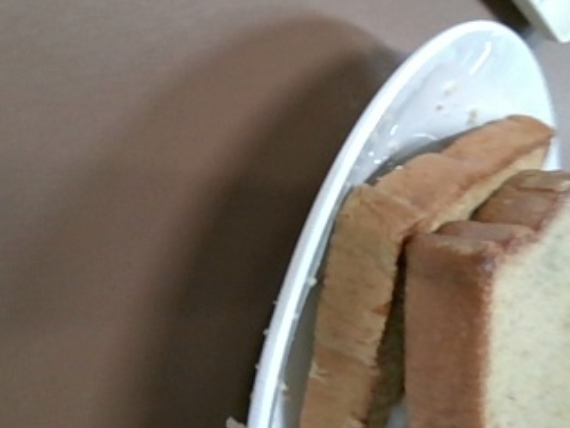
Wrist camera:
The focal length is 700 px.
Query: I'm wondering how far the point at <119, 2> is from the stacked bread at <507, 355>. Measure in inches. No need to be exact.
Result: approximately 4 in
